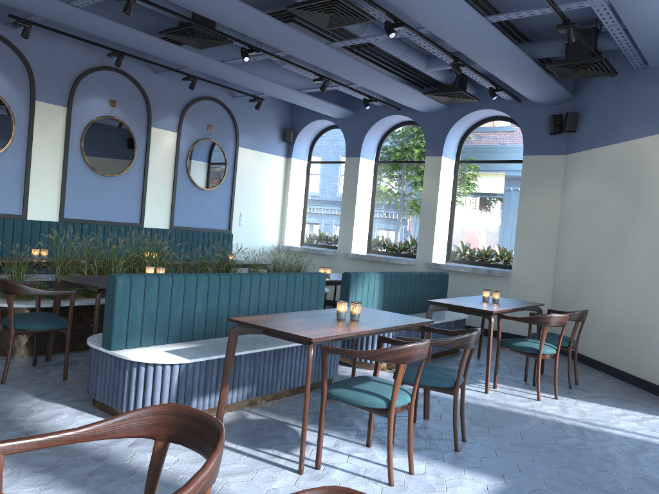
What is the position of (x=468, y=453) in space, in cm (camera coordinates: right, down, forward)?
(90, 134, 369)

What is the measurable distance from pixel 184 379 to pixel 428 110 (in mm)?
6601

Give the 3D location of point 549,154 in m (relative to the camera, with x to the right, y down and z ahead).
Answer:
(3.09, -1.30, 8.01)

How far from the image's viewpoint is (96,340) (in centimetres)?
398

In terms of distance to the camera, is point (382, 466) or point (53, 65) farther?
point (53, 65)

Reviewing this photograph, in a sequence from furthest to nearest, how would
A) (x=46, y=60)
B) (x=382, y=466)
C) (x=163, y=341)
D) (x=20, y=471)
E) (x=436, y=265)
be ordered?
(x=436, y=265) > (x=46, y=60) > (x=163, y=341) > (x=382, y=466) > (x=20, y=471)

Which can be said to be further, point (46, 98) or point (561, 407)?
point (46, 98)

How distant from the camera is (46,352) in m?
5.20

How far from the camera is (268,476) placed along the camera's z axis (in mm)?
3099

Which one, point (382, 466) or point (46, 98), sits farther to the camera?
point (46, 98)

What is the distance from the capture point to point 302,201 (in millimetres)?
11357

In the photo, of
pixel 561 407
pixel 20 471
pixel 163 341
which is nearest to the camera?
pixel 20 471

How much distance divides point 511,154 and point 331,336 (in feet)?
21.4

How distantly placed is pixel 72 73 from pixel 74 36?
0.69 metres

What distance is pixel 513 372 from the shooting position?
243 inches

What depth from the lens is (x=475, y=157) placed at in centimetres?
922

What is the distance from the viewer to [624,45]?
5.77 metres

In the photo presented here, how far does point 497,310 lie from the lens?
5316 millimetres

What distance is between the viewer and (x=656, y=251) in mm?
5926

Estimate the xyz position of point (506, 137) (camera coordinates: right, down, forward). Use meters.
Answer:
(2.76, -1.71, 8.92)

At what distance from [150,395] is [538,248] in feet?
20.0

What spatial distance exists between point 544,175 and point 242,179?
5.07 meters

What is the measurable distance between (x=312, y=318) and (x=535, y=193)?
17.6 feet
